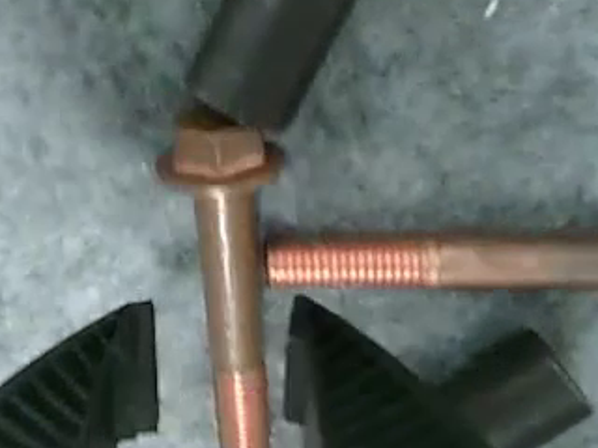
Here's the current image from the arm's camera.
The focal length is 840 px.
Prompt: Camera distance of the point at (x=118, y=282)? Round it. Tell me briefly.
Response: The estimated depth of the point at (x=118, y=282) from the camera is 15 cm.

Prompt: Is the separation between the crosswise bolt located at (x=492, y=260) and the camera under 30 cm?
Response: Yes.

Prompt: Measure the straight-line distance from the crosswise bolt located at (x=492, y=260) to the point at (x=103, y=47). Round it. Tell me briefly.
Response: From the crosswise bolt located at (x=492, y=260) to the point at (x=103, y=47) it is 7 cm.

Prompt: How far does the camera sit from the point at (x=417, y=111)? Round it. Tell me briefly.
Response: The point at (x=417, y=111) lies at roughly 15 cm from the camera.

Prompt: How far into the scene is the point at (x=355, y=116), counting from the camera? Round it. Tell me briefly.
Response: From the lens, the point at (x=355, y=116) is about 14 cm away.

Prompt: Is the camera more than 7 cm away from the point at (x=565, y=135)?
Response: Yes.

